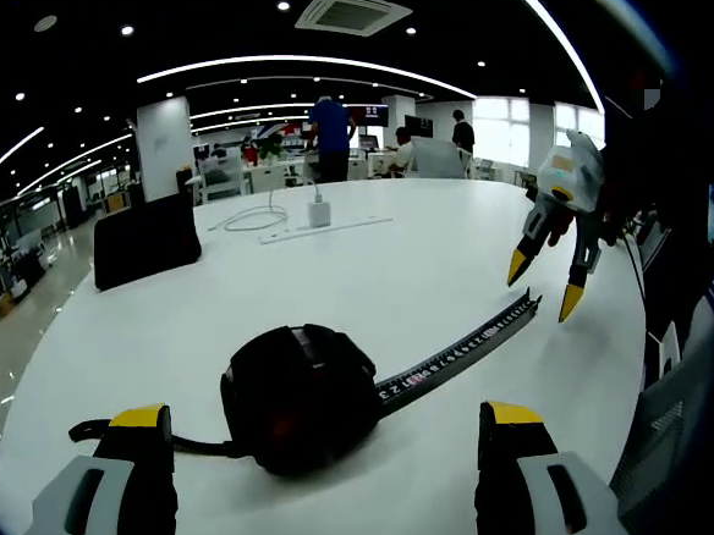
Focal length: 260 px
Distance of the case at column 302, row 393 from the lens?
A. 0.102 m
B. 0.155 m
A
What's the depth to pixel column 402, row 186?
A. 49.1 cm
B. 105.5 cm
B
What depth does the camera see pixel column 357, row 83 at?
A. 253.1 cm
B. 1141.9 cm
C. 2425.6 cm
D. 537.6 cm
D
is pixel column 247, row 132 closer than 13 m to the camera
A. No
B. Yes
B
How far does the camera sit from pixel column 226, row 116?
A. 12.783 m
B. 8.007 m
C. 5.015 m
C
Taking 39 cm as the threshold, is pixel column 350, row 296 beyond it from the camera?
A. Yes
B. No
B
